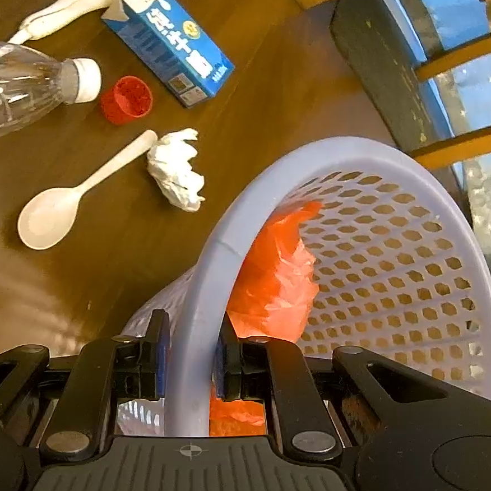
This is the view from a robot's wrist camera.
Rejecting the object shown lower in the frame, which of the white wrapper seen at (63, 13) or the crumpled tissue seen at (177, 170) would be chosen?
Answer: the white wrapper
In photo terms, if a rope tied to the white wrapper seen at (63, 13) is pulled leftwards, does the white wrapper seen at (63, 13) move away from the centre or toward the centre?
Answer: away from the centre
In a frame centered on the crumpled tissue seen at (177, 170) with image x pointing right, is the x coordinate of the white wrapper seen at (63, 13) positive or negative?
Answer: negative
